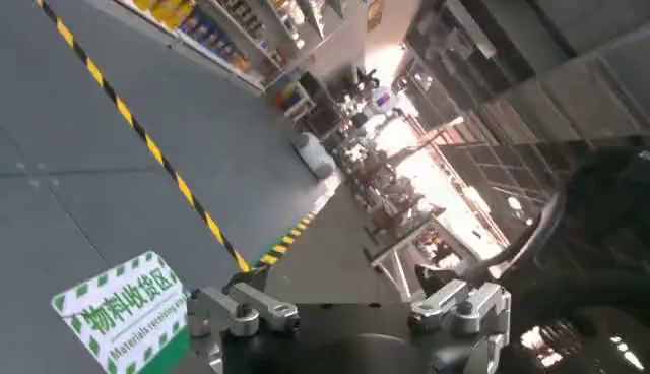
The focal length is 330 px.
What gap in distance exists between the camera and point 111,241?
0.74 m

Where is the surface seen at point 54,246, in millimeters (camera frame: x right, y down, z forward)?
(-514, 103, 615)

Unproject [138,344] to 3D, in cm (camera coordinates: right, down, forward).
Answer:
(-37.3, 30.0, 64.7)

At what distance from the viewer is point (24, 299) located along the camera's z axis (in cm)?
52.2

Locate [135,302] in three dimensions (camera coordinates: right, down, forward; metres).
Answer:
(-0.408, 0.234, 0.697)

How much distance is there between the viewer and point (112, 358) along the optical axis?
58.7cm

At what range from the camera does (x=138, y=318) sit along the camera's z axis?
681mm

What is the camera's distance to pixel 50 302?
552 millimetres

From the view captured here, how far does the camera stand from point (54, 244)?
61.7 cm

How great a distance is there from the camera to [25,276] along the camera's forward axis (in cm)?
54.2

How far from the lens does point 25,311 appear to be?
513mm

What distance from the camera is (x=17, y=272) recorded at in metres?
0.53
